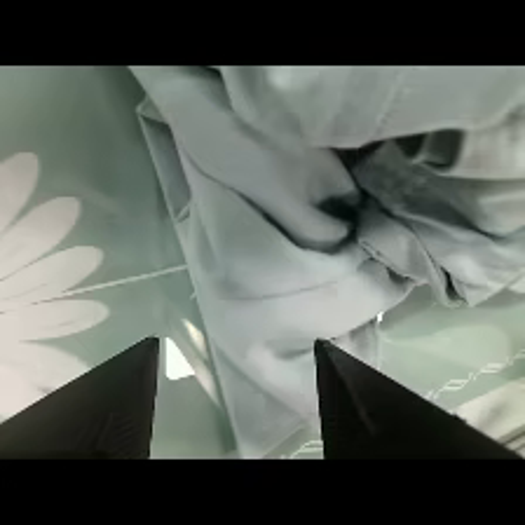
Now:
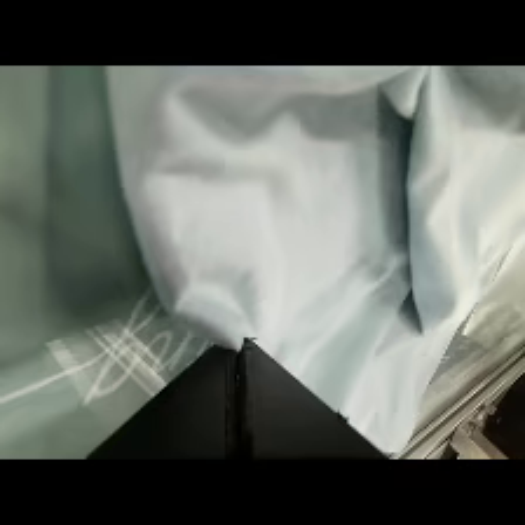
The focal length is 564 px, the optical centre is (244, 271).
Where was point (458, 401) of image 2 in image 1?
out of view
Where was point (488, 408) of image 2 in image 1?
out of view
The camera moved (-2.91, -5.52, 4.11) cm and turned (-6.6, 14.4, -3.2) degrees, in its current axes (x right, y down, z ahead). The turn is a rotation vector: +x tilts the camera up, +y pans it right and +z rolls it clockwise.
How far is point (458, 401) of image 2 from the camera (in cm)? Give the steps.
Match in image 1: out of view, so can't triangulate
Depth by eye ≈ 47.6 cm
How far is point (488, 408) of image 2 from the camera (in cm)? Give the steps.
Match in image 1: out of view, so can't triangulate
Depth by eye ≈ 51.1 cm
